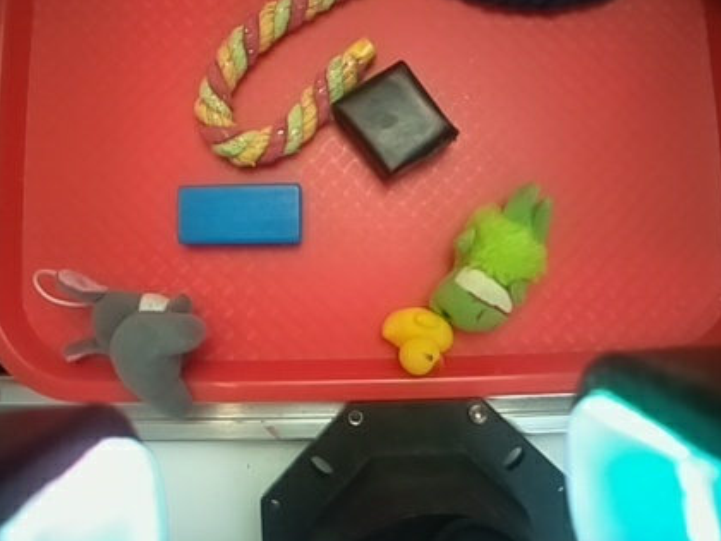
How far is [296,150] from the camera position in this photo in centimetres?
30.3

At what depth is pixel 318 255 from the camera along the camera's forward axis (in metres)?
0.306

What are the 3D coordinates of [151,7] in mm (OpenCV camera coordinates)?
(-119, -149, 312)

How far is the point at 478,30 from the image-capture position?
31.0 centimetres

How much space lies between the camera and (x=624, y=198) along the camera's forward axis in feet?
1.007

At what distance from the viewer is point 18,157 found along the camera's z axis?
30.7cm

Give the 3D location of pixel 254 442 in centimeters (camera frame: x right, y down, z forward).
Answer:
(-5.7, 9.2, 30.8)

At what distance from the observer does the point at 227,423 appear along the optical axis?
30.8 centimetres

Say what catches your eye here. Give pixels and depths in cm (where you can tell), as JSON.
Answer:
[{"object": "grey plush", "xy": [145, 339], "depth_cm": 26.2}, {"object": "yellow-pink-green rope", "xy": [229, 57]}, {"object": "bright blue block", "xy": [241, 213], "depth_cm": 29.8}, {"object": "black block", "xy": [395, 119], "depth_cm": 29.1}, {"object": "green plush", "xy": [500, 261], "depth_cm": 28.0}, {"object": "red tray", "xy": [622, 162], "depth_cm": 30.8}]

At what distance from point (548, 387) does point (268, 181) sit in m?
0.183

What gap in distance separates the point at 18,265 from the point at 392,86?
0.226m

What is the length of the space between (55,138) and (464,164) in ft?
0.749

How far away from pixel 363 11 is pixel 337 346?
0.613ft

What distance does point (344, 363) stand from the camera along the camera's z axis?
0.302m

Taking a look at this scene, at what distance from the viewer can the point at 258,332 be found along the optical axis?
1.001 feet
